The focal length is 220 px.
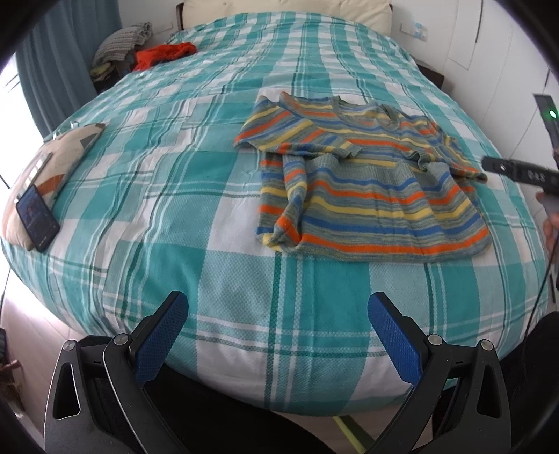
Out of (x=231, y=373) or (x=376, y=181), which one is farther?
(x=376, y=181)

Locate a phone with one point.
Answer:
[36,218]

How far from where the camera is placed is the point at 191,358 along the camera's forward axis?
18.5cm

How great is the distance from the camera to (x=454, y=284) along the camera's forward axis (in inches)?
7.44

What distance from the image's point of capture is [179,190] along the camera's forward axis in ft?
0.888

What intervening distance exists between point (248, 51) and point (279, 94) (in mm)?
682

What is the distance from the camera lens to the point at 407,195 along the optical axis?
24.5cm

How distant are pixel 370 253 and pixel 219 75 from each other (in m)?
0.644

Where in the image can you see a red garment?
[164,56]

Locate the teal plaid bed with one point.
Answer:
(174, 195)

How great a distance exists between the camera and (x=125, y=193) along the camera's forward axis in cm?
27.3

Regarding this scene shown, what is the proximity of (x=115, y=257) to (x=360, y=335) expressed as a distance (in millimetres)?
294

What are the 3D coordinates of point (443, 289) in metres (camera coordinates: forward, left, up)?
(0.188, -0.194, -0.068)

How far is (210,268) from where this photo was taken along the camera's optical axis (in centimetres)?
21.3

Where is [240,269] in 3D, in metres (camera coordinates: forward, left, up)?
(0.212, 0.036, -0.038)

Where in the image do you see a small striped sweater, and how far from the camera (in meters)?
(367, 188), 0.253 meters

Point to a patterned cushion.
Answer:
[66,153]

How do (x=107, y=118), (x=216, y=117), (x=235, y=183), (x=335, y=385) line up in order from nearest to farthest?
(x=335, y=385) < (x=235, y=183) < (x=216, y=117) < (x=107, y=118)

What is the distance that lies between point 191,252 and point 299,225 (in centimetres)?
11.9

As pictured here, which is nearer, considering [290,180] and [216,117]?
[290,180]

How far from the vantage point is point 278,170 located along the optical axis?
27.7cm

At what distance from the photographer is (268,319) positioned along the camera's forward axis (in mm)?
191
